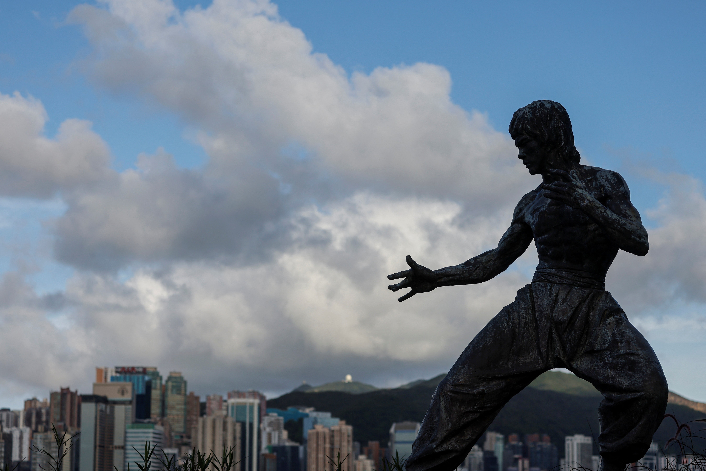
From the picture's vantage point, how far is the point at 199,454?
5816 millimetres

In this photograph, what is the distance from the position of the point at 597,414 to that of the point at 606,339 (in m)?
0.47

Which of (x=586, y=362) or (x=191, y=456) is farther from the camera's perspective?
(x=191, y=456)

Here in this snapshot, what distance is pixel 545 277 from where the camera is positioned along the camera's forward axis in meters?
4.97

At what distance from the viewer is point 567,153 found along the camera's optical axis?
501 cm

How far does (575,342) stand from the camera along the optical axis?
4.74 metres

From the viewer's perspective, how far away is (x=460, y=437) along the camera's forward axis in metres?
4.85

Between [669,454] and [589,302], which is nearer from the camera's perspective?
[589,302]

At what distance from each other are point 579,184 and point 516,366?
1.14m

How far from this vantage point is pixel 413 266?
17.6 feet

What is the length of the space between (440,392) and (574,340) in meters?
0.85

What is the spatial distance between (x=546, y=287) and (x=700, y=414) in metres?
3.50

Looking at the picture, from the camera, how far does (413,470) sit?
16.1 ft

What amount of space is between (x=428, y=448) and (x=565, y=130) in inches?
82.8

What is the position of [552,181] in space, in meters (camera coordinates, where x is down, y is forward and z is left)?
(-0.33, 4.97, -1.23)

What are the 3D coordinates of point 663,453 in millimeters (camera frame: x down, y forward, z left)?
(1510, 5598, -2150)

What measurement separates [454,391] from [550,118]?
5.75 ft

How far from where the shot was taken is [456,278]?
17.8ft

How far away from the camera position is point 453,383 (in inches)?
191

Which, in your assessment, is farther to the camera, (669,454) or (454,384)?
(669,454)

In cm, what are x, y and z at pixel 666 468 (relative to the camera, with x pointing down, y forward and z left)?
(163, 566, -219)
